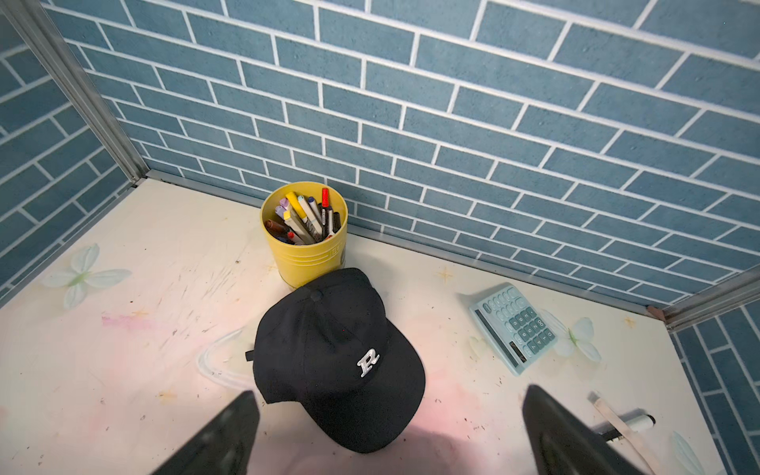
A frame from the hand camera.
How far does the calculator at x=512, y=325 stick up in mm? ~35 millimetres.
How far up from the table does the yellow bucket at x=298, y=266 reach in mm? ~154 millimetres.
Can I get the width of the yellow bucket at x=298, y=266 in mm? ~122 millimetres.
